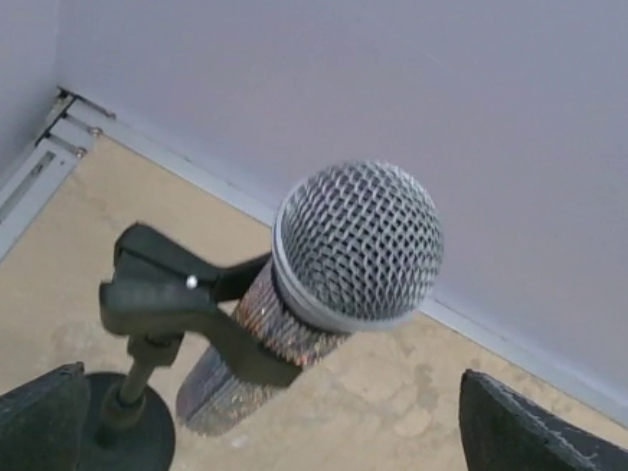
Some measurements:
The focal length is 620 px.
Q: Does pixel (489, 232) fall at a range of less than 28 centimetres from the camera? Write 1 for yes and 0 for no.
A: 0
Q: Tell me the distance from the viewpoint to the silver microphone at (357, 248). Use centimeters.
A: about 16.5 centimetres
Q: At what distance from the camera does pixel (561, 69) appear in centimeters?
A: about 43.5 centimetres
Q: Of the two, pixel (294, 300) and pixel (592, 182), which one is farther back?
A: pixel (592, 182)
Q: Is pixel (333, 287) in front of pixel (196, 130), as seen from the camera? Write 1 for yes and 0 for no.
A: 1
